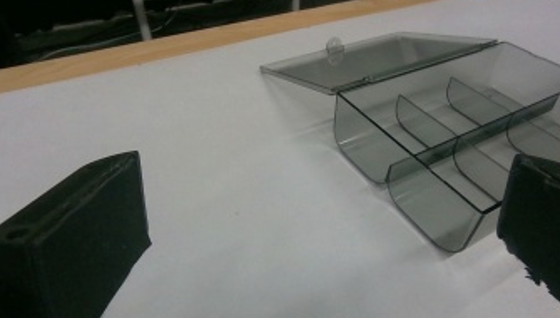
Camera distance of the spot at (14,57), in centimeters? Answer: 135.0 cm
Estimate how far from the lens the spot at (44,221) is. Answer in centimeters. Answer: 6.0 cm
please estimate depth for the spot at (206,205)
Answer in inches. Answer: 9.2 in
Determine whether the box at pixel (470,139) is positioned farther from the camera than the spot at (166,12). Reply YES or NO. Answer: NO
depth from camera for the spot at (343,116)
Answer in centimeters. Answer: 25.1 cm
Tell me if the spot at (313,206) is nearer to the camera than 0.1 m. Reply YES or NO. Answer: NO
